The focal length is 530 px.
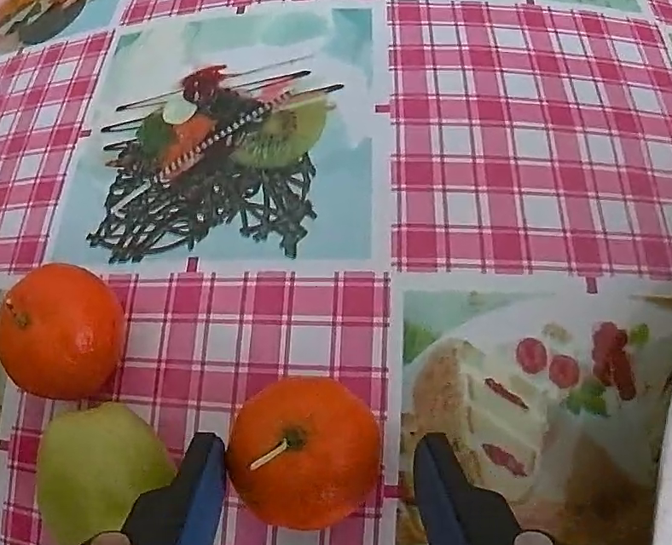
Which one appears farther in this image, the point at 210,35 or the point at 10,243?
the point at 210,35

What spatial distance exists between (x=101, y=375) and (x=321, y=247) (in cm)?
7.4

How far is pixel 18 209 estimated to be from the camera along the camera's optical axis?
176mm

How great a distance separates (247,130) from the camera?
0.176 meters

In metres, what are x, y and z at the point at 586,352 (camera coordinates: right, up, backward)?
(0.071, -0.022, -0.134)

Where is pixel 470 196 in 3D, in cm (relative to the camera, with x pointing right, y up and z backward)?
(4.2, 2.4, -15.7)

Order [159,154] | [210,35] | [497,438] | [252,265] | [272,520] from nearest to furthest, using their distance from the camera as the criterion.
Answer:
[272,520] < [497,438] < [252,265] < [159,154] < [210,35]

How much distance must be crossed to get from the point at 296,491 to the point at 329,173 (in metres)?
0.100

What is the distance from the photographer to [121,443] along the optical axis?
10.9 centimetres

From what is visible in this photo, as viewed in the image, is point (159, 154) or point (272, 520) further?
point (159, 154)

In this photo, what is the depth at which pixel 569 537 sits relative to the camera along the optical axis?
0.115 m

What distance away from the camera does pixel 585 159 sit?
0.159 metres

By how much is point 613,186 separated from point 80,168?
19.0 cm

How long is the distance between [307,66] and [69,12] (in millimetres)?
146

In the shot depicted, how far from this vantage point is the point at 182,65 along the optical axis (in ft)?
0.633

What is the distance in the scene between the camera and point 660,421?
0.124 m

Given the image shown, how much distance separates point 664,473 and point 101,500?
12.5 centimetres

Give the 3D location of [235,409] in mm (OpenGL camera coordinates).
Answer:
(-28, -38, -139)

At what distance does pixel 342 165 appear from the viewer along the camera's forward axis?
0.544ft

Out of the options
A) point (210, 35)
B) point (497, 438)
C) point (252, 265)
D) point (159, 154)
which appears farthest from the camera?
point (210, 35)

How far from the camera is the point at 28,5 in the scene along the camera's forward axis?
0.780ft

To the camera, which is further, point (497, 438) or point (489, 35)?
point (489, 35)

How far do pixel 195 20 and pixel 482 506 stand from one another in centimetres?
21.0
